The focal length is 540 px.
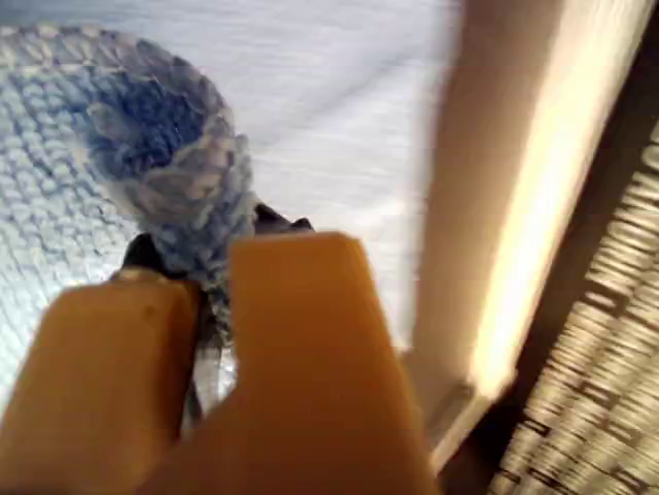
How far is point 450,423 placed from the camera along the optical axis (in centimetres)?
65.9
